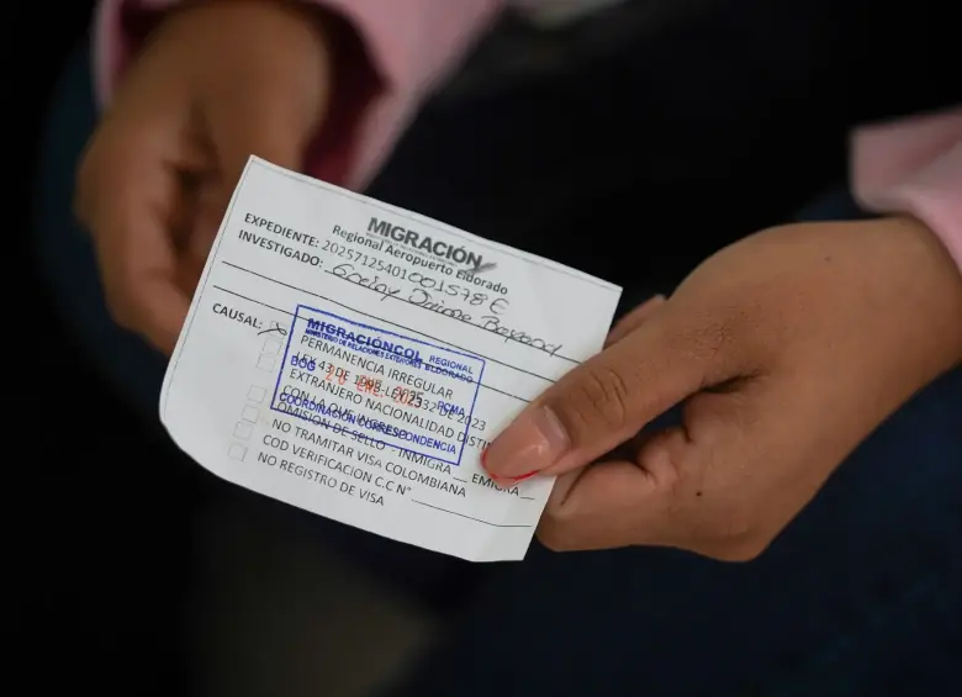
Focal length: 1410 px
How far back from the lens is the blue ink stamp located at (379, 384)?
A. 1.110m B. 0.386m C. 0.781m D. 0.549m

B.

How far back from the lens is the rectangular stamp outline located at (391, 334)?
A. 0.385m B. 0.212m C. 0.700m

A.

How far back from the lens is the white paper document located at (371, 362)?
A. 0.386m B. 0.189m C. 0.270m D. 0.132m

A.

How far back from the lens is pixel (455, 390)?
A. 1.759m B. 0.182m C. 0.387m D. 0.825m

C.

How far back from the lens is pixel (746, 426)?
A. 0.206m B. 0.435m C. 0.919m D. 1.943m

B.

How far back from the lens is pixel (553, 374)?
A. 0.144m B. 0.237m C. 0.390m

C.

